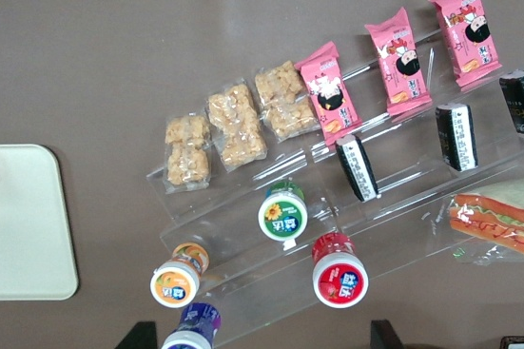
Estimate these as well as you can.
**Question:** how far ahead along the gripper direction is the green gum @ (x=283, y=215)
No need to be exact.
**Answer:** 26 centimeters

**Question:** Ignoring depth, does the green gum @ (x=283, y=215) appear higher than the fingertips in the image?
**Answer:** yes

